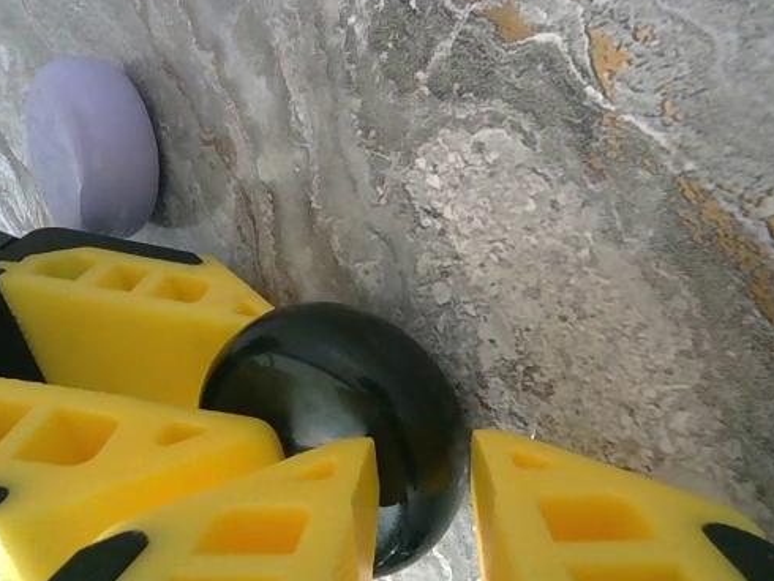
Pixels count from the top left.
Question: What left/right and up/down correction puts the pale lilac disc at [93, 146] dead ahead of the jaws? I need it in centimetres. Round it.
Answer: 8 centimeters to the left and 3 centimeters up

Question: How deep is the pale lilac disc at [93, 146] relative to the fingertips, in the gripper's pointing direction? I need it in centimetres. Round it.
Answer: 7 centimeters

